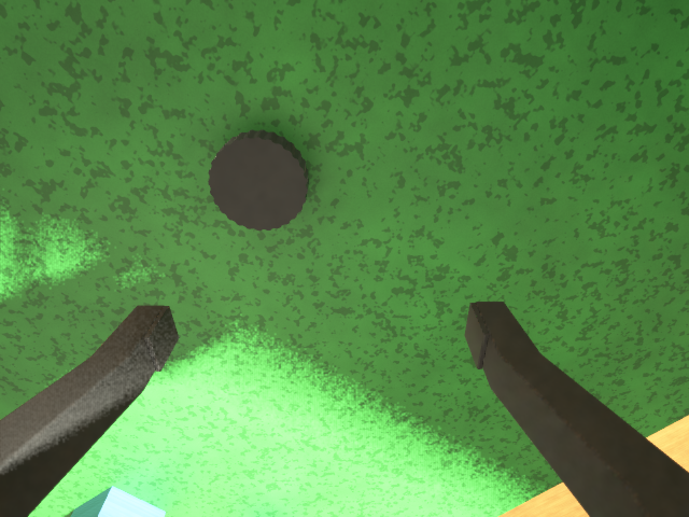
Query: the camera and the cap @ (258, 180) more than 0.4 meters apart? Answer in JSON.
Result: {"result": false}
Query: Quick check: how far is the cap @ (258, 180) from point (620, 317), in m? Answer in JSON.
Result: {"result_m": 0.26}
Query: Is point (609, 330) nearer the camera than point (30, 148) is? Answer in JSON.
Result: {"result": false}
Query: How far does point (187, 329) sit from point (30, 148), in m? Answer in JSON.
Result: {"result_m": 0.14}
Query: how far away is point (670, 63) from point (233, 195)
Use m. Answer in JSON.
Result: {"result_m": 0.23}
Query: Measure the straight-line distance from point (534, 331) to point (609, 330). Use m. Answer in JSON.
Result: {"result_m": 0.05}
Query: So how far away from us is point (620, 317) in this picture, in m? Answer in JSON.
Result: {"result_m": 0.28}
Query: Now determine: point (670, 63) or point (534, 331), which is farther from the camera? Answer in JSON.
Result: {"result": "point (534, 331)"}
